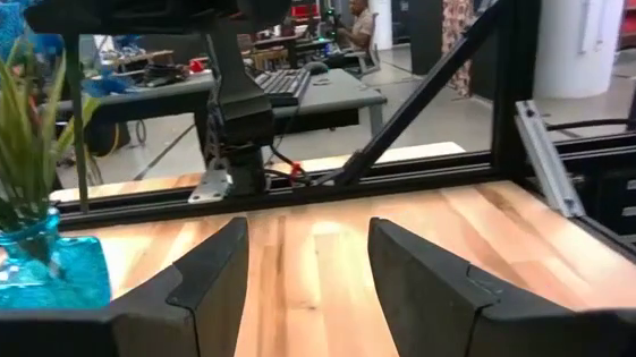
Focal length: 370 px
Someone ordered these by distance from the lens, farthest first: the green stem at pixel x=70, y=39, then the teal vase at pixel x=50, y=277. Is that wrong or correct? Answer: wrong
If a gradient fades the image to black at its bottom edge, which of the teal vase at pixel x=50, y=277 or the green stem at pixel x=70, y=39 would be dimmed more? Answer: the teal vase
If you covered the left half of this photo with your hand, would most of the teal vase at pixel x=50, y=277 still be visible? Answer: no
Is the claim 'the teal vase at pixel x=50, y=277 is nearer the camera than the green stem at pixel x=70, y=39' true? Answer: no
